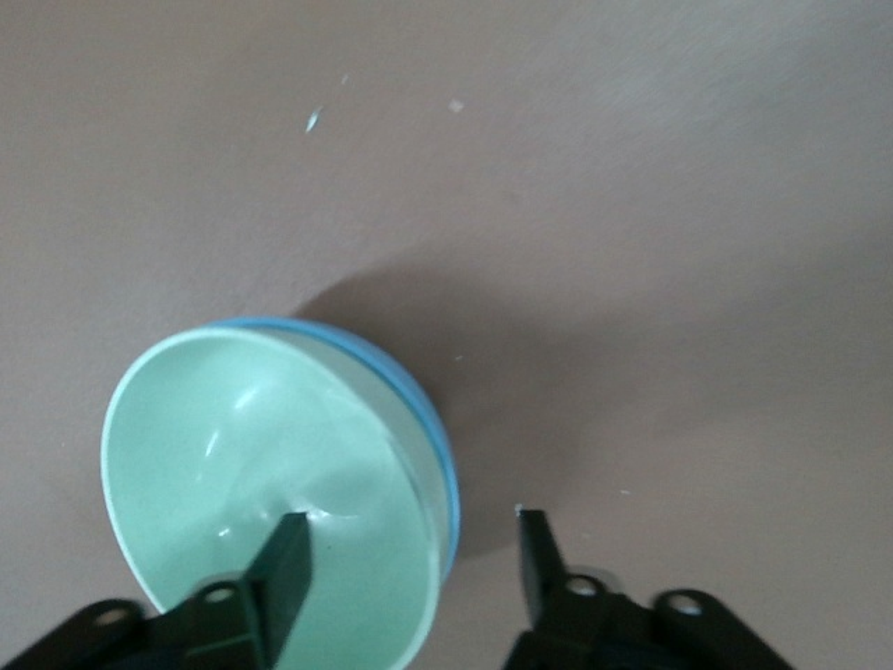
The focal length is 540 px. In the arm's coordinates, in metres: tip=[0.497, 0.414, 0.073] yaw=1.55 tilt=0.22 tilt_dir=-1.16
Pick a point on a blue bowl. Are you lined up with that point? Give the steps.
Blue bowl: pixel (436, 462)
Going straight down, the gripper lands at: (452, 449)
Gap right in the image ≈ 0.003 m
Gap up in the image ≈ 0.014 m (as if seen from straight overhead; perspective puts the point's pixel below the landing spot)
Image right, in the arm's axes = (cos(yaw), sin(yaw)) = (cos(1.55), sin(1.55)) = (0.021, 1.000)
Image up, in the arm's axes = (-sin(yaw), cos(yaw)) = (-1.000, 0.021)
Move = gap right · image right + gap up · image up = 0.003 · (0.021, 1.000) + 0.014 · (-1.000, 0.021) = (-0.014, 0.003) m
New position = tip + move = (0.497, 0.414) + (-0.014, 0.003) = (0.483, 0.417) m
Distance to move = √((-0.014)² + 0.003²) = 0.014 m
Lined up (within 0.02 m)? 0.014 < 0.02, so yes
